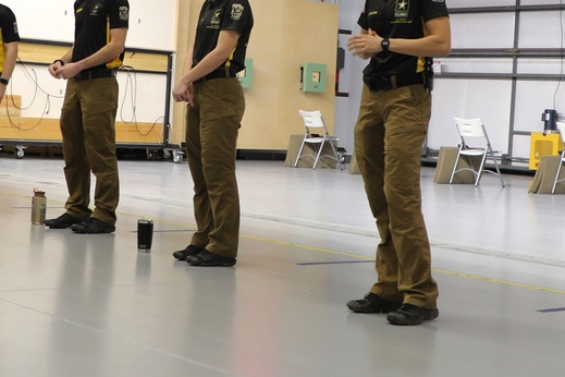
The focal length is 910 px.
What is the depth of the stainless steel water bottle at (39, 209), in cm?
597.7
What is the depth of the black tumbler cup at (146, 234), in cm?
513.3
